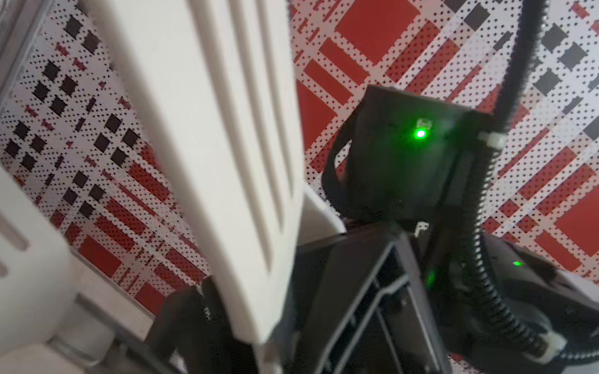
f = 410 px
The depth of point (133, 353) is 12.8 cm.
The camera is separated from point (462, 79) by 53.2 cm.
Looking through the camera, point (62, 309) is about 11.1 cm away.
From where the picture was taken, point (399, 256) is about 14.8 cm away.
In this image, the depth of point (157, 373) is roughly 13.4 cm.
